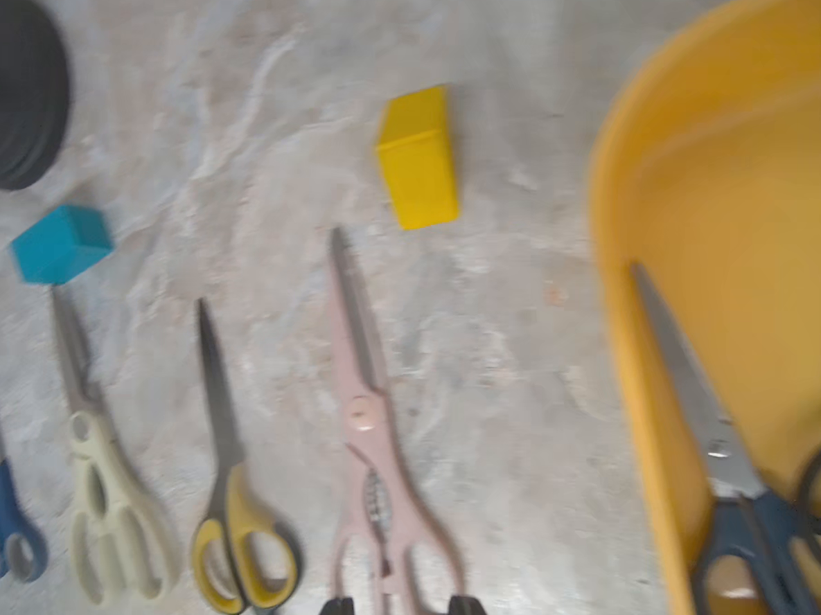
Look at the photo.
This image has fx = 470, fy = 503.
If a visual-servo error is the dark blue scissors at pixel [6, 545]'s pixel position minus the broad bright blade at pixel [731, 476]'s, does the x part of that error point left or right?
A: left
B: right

A: left

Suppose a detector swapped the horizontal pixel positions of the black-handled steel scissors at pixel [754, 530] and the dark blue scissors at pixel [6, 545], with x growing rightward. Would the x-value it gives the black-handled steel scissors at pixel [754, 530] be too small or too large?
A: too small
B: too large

A: too small

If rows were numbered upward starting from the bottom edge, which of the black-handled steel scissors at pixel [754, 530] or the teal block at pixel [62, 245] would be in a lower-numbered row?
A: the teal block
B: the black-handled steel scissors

B: the black-handled steel scissors

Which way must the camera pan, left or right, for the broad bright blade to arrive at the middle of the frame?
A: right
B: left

A: right

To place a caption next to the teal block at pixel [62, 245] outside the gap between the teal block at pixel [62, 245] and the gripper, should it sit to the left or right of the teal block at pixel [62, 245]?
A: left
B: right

A: left

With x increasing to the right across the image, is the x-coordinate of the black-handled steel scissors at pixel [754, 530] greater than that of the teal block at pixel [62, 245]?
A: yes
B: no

A: yes

